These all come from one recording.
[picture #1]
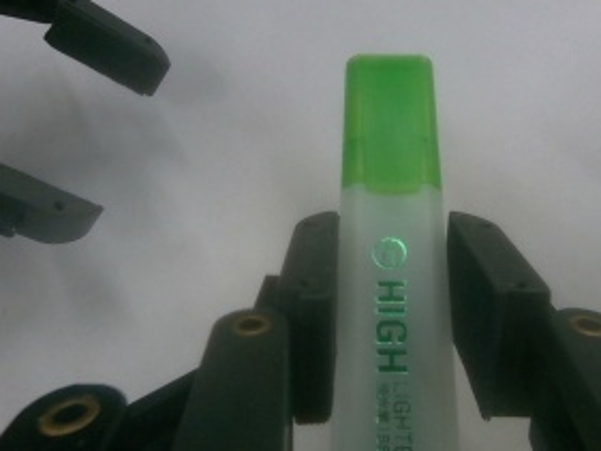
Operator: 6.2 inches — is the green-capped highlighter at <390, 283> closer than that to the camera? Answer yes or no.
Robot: yes
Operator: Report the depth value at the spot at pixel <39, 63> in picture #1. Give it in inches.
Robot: Roughly 10 inches from the viewpoint.
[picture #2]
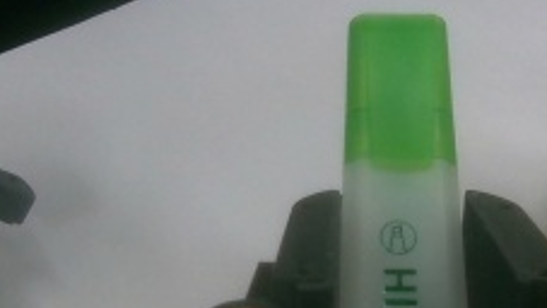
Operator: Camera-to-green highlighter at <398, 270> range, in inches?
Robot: Looks like 3 inches.
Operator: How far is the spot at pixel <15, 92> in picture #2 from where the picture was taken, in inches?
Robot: 15 inches from the camera.
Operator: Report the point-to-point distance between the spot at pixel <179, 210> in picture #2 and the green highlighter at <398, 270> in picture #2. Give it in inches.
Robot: 8 inches
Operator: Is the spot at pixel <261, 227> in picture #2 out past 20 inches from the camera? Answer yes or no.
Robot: no
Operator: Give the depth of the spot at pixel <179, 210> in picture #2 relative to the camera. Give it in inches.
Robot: Its depth is about 11 inches.
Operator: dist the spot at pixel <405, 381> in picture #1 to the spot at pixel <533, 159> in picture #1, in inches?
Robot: I get 5 inches.
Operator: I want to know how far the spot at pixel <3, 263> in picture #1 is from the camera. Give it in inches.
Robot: 8 inches from the camera.
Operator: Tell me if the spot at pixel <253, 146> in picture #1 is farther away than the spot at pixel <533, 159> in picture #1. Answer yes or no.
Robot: yes
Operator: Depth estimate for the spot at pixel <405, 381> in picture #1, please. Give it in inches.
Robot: The camera is 3 inches from the spot at pixel <405, 381> in picture #1.
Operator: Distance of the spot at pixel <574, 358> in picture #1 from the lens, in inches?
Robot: Looks like 2 inches.
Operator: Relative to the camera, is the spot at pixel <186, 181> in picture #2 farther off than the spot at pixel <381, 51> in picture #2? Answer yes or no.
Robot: yes
